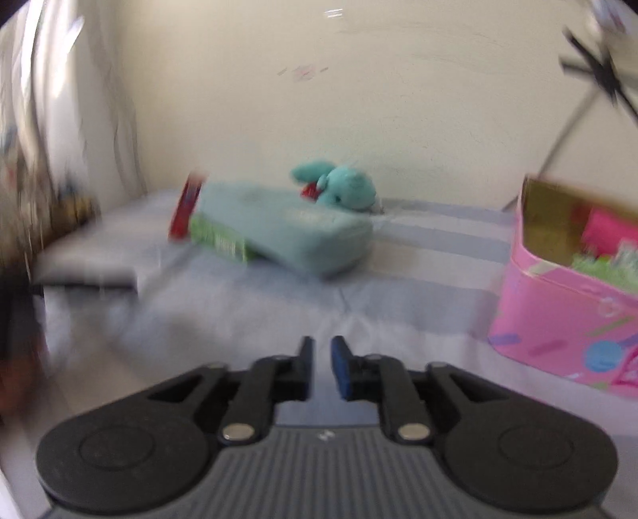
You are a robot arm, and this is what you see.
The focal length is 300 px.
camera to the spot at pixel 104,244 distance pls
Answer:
41.8cm.
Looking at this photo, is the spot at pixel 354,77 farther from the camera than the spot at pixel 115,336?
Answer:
Yes.
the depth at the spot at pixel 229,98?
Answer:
47.9cm.
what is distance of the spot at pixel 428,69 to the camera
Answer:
33.8cm.
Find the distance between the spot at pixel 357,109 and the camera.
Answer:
41.6cm.
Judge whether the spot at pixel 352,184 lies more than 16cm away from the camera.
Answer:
Yes.
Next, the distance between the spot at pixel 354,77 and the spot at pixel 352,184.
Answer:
19.2cm.
